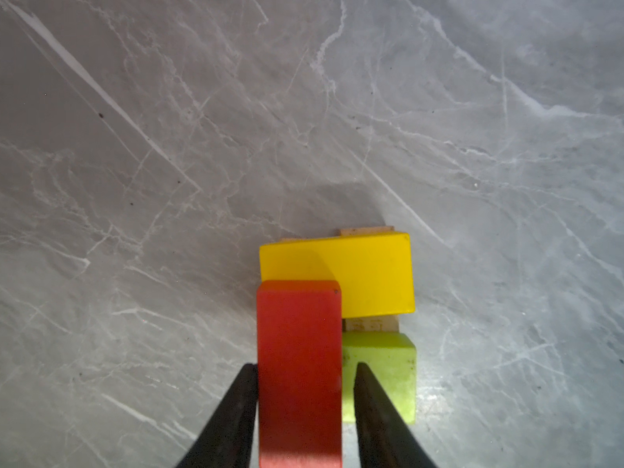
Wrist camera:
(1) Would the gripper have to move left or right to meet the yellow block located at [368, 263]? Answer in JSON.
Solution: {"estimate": "right"}
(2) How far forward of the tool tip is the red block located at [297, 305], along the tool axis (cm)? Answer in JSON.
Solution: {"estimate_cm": 0.7}
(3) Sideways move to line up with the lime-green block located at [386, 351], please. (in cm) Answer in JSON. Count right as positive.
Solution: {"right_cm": 3.4}
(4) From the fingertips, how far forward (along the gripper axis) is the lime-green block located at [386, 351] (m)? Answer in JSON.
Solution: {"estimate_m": 0.012}
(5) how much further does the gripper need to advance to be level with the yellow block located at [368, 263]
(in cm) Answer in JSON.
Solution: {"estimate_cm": 2.7}
